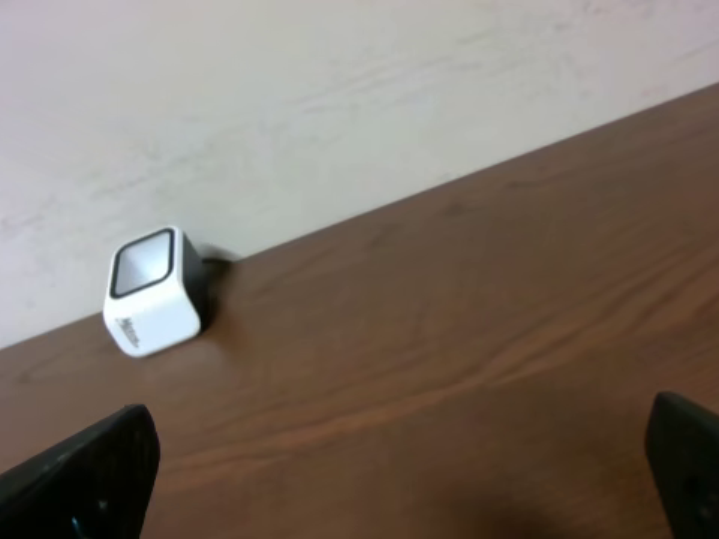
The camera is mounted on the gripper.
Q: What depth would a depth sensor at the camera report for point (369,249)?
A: 52.8 cm.
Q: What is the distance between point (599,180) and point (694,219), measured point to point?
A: 11.8 cm.
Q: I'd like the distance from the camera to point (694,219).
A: 36.6 cm.
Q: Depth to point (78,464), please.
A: 7.7 cm.
